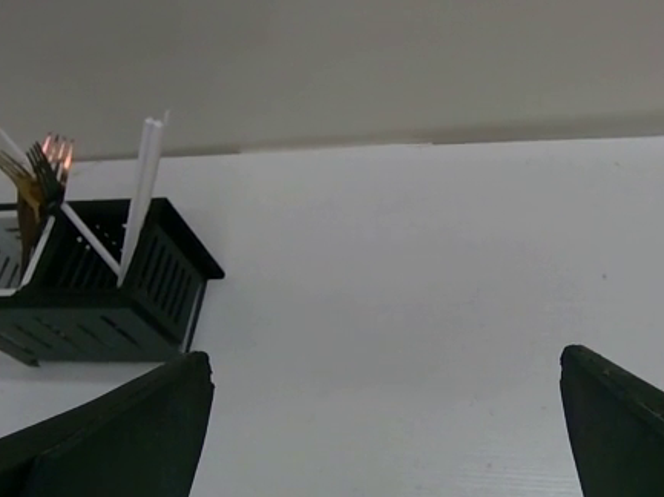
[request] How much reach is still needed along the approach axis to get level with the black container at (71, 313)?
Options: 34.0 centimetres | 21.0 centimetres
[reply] 21.0 centimetres
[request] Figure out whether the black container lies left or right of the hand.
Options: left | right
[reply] left
